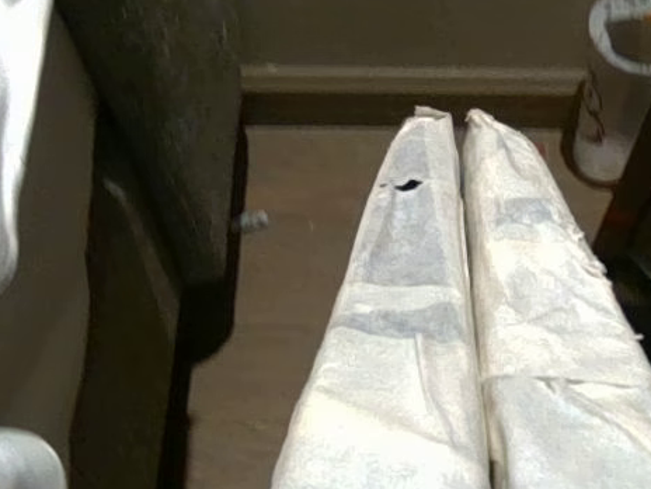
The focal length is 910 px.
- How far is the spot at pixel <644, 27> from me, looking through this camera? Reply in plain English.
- The camera is separated from the spot at pixel <644, 27> by 782 millimeters.
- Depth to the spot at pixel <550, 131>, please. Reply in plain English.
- The spot at pixel <550, 131> appears at a camera distance of 969 millimeters.
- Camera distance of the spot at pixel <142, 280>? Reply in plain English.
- The spot at pixel <142, 280> is at a depth of 603 millimeters.
